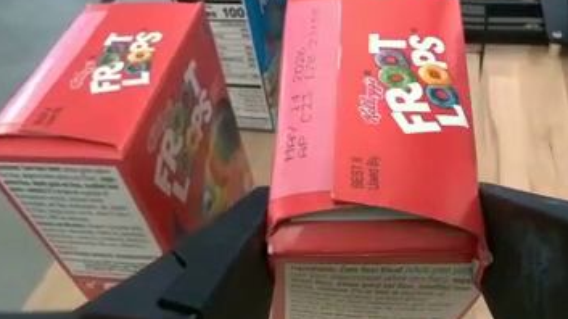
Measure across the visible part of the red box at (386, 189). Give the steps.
Physical size ~ 3.7 cm
Opposite edges: (271, 189), (477, 189)
Size in the image = 477 - 271 = 206 px
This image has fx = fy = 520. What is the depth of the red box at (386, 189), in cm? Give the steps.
Distance = focal length * physical size / size in the image = 520 * 3.7 / 206 = 9.3 cm
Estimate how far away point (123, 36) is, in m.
0.17
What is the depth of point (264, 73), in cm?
27.4
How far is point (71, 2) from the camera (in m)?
2.56
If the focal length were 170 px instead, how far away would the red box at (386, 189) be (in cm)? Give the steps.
Distance = focal length * physical size / size in the image = 170 * 3.7 / 206 = 3.1 cm
